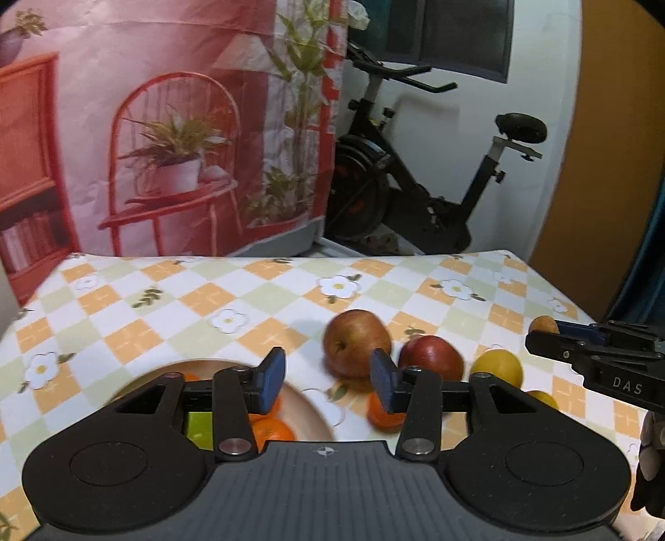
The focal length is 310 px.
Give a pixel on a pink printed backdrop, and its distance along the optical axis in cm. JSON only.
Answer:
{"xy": [166, 125], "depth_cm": 63.7}

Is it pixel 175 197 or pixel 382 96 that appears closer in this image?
pixel 175 197

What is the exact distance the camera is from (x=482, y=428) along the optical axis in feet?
0.20

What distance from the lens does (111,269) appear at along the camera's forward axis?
394 mm

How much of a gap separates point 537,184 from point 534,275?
2.955ft

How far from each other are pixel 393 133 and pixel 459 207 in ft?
1.92

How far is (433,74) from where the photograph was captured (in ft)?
3.83

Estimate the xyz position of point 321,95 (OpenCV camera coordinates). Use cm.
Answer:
(-2.0, -71.1, 103.9)

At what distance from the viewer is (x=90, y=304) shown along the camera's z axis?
12.63 inches

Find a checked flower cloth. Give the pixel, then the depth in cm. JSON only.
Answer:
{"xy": [208, 300], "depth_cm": 36.3}

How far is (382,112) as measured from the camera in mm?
1149

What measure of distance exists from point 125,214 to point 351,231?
1.02 m

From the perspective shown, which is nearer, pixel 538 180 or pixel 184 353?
pixel 184 353

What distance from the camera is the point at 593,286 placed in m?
0.65

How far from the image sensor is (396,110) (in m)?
1.36

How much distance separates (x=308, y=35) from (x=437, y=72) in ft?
2.22

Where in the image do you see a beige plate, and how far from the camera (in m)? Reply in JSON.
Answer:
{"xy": [308, 410], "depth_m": 0.225}

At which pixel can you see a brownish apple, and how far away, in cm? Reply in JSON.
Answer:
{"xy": [355, 339], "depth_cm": 26.2}

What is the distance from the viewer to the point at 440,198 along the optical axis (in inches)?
38.78

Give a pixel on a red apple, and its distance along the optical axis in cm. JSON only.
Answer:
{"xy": [432, 358], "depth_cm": 24.1}

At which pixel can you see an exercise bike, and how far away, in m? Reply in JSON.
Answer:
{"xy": [416, 187], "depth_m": 1.025}

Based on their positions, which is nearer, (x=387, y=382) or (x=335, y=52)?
(x=387, y=382)

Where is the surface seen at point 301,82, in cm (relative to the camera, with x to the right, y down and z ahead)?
(-8.8, -70.0, 93.5)
